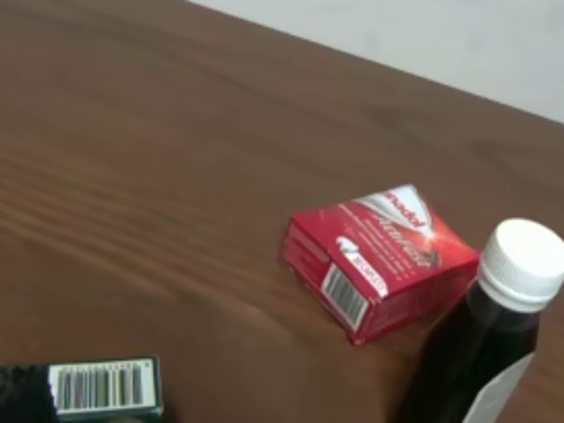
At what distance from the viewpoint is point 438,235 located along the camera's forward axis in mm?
357

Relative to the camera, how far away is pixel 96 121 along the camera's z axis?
45.3 centimetres

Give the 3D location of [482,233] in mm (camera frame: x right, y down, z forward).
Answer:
(132, 14, 434)

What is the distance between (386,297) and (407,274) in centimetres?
1.7

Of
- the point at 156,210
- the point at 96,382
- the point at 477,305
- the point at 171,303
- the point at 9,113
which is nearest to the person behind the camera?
the point at 96,382

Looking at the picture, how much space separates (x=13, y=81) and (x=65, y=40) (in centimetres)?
8.1

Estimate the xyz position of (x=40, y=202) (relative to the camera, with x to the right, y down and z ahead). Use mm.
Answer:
(-128, -6, 379)

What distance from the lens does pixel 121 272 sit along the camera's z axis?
1.142 feet

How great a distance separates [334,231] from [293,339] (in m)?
0.06

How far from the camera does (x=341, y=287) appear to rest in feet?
1.10

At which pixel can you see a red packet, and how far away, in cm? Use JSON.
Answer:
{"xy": [376, 260], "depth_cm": 33.2}

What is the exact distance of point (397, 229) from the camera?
353 mm

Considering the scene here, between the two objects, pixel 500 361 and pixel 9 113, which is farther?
pixel 9 113

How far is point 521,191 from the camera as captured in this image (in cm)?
48.7

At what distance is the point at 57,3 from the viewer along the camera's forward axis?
0.58 meters

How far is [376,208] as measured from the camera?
0.36 meters

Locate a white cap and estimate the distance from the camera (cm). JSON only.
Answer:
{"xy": [525, 264], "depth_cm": 23.4}

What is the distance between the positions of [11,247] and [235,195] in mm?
127

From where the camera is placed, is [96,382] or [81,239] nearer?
[96,382]
